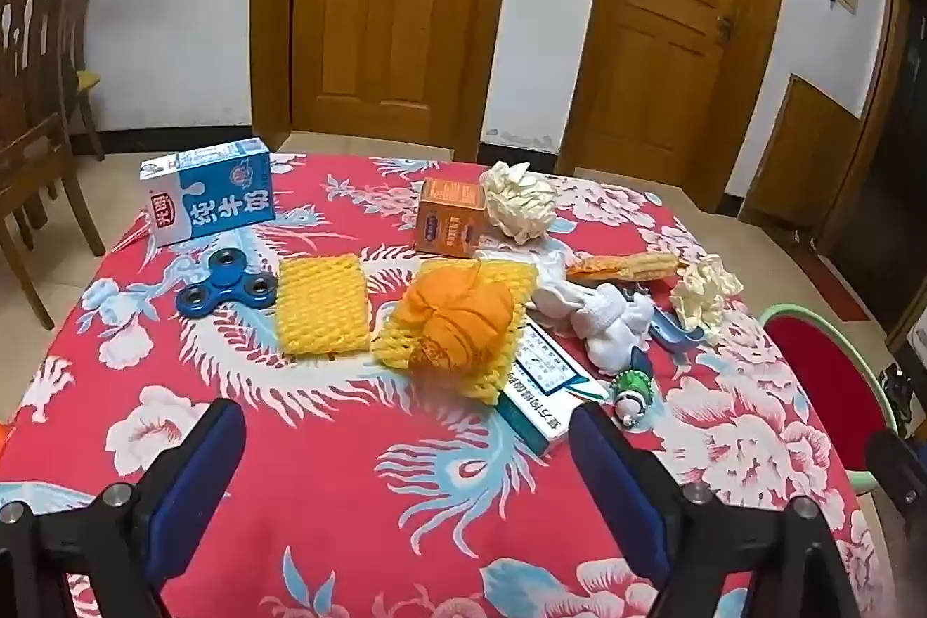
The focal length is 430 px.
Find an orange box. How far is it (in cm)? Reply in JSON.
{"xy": [451, 207], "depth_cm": 30.8}
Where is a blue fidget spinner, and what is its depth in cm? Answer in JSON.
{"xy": [229, 280], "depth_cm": 27.3}
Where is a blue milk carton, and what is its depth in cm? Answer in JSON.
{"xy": [213, 188], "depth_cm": 31.1}
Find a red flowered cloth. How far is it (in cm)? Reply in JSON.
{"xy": [393, 567], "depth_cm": 15.7}
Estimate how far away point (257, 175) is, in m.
0.32
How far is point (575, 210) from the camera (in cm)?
42.0
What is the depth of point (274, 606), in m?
0.14
